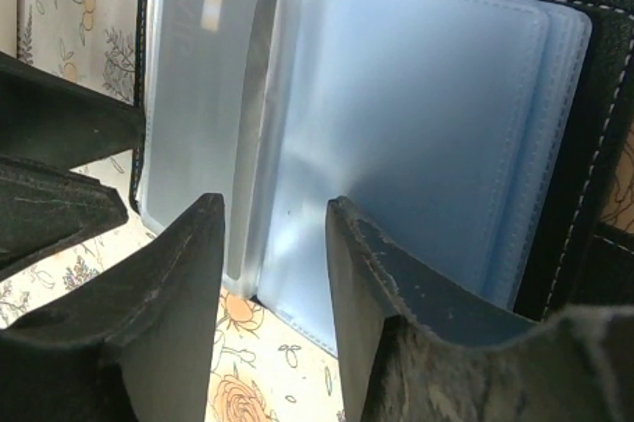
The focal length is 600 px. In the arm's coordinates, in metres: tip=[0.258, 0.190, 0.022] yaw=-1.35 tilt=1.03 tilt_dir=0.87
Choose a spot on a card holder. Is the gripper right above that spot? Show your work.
Card holder: pixel (409, 89)
Going straight down, the gripper lands at: (310, 199)
Error right in the picture ≈ 0.030 m
Error up in the picture ≈ 0.030 m
Picture right, in the arm's axes = (cos(yaw), sin(yaw)) = (cos(-1.35), sin(-1.35)) = (0.219, -0.976)
Picture up, in the arm's axes = (-sin(yaw), cos(yaw)) = (0.976, 0.219)
Move = error right × picture right + error up × picture up = 0.030 × (0.219, -0.976) + 0.030 × (0.976, 0.219) = (0.036, -0.023) m
Target = tip + move = (0.258, 0.190) + (0.036, -0.023) = (0.294, 0.167) m
Length of the move = √(0.036² + (-0.023)²) = 0.043 m
Lined up (within 0.02 m)? 0.043 ≥ 0.02, so no
